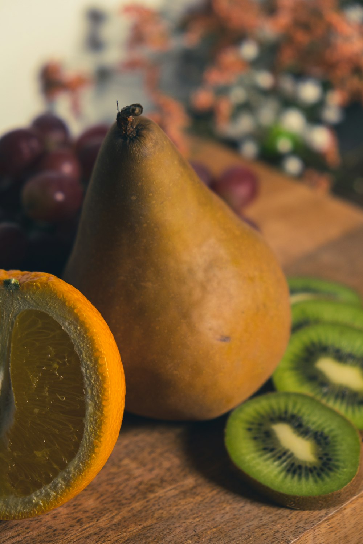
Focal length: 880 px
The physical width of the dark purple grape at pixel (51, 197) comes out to 21 millimeters.
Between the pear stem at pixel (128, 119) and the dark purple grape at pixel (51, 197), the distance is 90 millimeters.
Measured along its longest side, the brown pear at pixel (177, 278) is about 108 millimeters.
